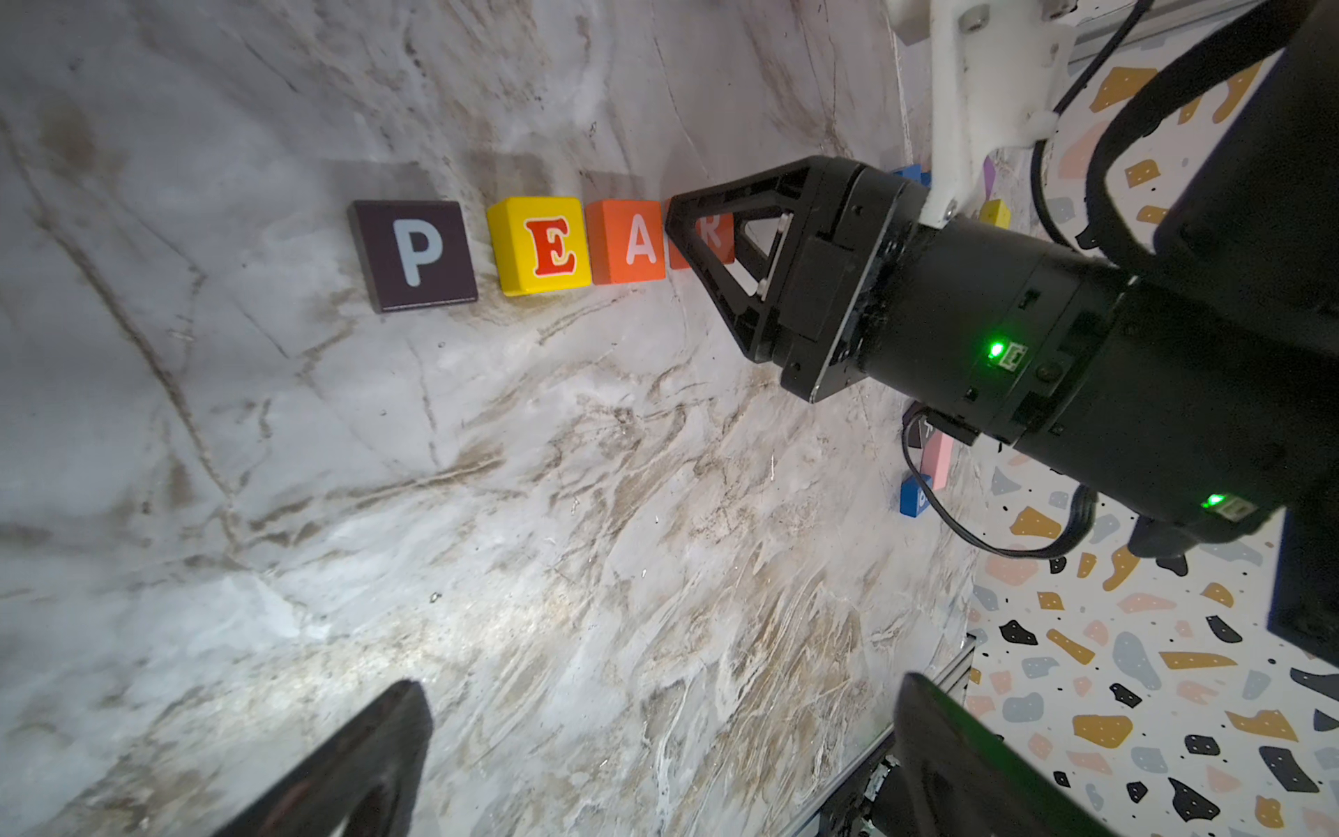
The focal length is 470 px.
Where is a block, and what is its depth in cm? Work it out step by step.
Pixel: (537, 228)
Edges: (494, 250), (585, 236)
Span in the image = sqrt((585 - 494)^2 + (250 - 236)^2) = 92 px
Physical span: about 3.2 cm
Depth = focal length * physical span / span in the image = 470 * 3.2 / 92 = 16.3 cm
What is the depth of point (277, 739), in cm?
15.5
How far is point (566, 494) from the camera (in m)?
0.209
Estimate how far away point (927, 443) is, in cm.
44.4
